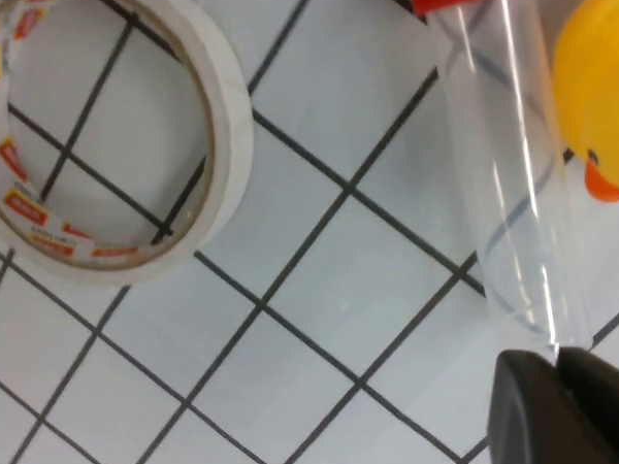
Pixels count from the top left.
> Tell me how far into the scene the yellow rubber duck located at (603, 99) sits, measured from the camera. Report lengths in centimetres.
about 13.5 cm
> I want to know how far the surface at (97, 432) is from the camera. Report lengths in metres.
about 0.234 m
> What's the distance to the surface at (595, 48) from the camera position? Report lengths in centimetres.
about 13.7 cm
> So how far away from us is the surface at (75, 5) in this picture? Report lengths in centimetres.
about 19.4 cm
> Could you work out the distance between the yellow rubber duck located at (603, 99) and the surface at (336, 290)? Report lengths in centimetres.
about 9.1 cm
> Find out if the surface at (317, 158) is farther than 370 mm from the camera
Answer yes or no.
no
